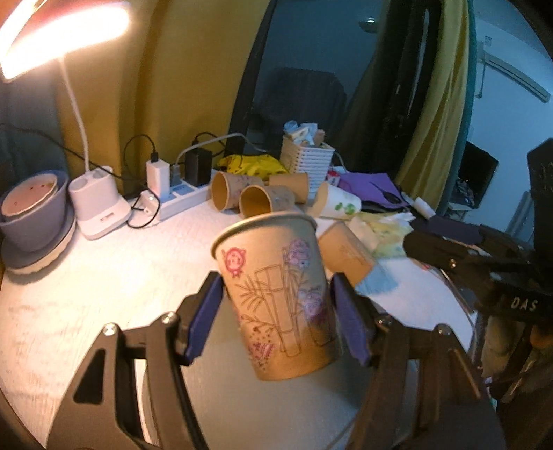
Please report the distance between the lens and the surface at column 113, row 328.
approximately 59 millimetres
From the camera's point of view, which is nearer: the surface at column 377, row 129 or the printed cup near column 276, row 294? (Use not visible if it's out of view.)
the printed cup near column 276, row 294
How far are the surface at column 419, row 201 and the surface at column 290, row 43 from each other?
approximately 559 millimetres
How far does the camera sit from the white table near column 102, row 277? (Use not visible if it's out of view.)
approximately 203 millimetres
